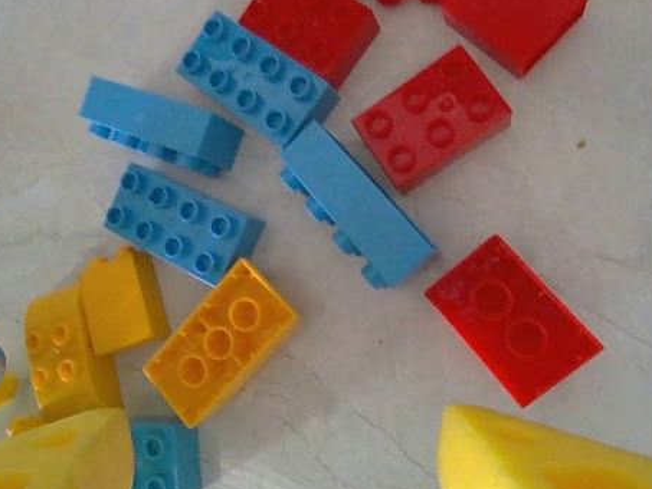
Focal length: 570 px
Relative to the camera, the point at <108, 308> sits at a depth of 0.242 metres.
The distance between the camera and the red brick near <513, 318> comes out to 0.191 metres.
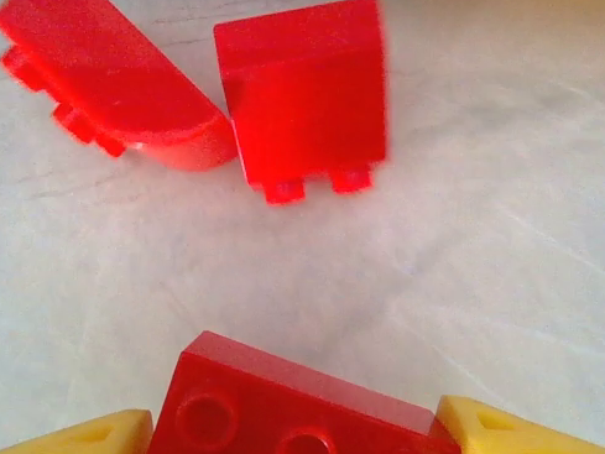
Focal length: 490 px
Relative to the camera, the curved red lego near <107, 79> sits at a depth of 0.091 metres.
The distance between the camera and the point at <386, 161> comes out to 0.122 metres.
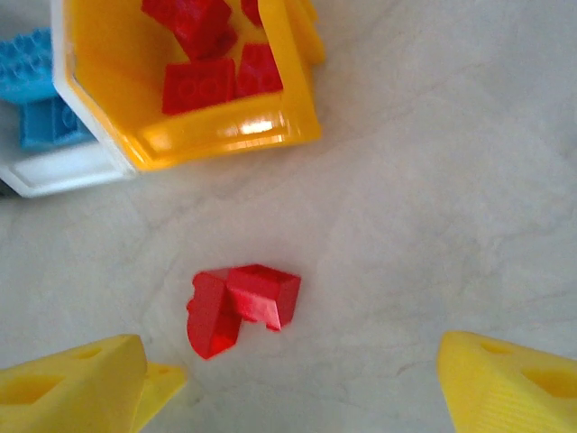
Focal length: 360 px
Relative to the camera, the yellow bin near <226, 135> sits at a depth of 0.193 metres.
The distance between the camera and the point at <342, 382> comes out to 0.198 metres.
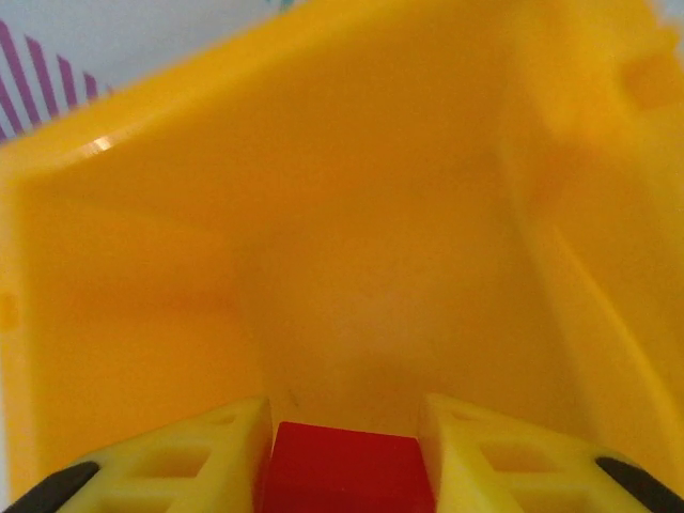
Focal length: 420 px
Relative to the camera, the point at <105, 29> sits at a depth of 0.157 metres.
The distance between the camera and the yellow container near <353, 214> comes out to 0.139 metres.
